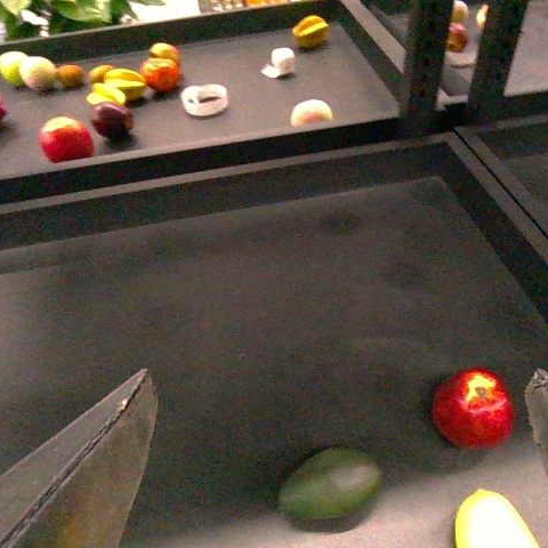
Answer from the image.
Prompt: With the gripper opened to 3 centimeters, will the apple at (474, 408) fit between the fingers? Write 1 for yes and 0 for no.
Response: 0

